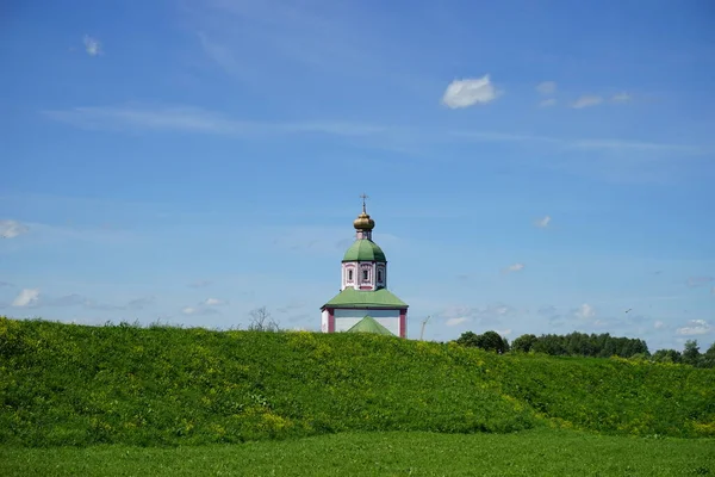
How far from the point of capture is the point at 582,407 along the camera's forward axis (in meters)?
36.4

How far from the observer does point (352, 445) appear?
2484 cm

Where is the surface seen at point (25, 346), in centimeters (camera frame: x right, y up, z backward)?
(-1245, -405, -2858)

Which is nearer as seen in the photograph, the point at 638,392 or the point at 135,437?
the point at 135,437

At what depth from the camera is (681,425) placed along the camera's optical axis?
3622 centimetres

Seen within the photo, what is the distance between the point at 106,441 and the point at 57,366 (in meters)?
5.22

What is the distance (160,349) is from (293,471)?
13.7 meters

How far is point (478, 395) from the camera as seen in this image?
3394 centimetres

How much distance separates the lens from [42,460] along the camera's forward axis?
811 inches

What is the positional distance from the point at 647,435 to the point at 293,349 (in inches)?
648

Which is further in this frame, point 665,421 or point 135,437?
point 665,421

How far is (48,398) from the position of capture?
84.2ft

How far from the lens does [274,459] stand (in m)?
22.0

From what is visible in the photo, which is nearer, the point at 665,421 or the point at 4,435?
the point at 4,435

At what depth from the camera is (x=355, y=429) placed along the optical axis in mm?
28906

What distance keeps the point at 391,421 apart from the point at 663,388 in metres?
18.5

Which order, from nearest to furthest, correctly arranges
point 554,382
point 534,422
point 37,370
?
point 37,370 → point 534,422 → point 554,382

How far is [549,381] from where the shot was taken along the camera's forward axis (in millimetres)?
39281

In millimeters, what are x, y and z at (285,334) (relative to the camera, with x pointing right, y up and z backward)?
(-3603, -4794, -38062)

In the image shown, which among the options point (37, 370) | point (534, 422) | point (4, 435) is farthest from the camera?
point (534, 422)

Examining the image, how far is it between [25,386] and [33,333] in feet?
15.0

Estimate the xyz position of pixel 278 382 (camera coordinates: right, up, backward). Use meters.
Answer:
(-3.30, -5.99, -31.75)

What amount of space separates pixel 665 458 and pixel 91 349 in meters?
21.2
